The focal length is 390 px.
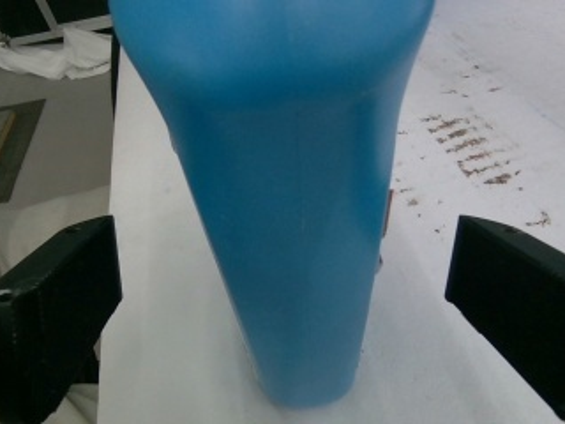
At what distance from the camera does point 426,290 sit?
196 mm

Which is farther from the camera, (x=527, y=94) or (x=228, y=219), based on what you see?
(x=527, y=94)

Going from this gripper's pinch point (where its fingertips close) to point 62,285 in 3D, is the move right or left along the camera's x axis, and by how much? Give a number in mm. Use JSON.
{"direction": "left", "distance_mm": 40}

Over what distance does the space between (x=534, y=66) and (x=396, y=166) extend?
0.159 meters

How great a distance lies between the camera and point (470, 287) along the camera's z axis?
3.78 inches

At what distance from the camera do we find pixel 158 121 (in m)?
0.305

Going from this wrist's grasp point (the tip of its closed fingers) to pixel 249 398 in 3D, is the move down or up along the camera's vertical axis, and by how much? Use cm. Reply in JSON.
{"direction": "down", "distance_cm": 7.6}

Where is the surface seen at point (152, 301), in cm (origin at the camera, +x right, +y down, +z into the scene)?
(-7.0, 4.8, 20.1)

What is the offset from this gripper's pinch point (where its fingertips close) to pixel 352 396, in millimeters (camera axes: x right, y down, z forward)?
(31, 72, 54)

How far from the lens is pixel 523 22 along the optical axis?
35.7 cm

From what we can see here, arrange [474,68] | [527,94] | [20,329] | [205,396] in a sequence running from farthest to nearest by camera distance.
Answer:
[474,68], [527,94], [205,396], [20,329]

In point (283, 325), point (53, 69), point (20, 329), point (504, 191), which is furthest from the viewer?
point (53, 69)

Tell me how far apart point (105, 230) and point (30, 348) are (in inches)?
1.29

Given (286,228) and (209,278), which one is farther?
(209,278)

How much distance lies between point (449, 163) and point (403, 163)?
28mm

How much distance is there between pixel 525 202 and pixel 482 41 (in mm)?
182

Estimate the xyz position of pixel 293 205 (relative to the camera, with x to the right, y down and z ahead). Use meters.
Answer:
(0.002, -0.001, 0.066)

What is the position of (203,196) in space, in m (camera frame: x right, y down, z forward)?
(-0.015, -0.003, 0.070)

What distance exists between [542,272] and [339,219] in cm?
4.0

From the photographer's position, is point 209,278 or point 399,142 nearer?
point 209,278

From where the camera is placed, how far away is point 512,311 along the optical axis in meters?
0.084

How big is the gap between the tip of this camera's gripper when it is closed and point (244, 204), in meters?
0.047

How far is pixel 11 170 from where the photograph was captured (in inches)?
46.99

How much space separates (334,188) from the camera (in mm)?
65

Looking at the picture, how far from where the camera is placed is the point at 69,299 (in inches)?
2.77

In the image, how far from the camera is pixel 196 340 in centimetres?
18.6

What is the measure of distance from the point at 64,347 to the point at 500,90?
32.3 cm
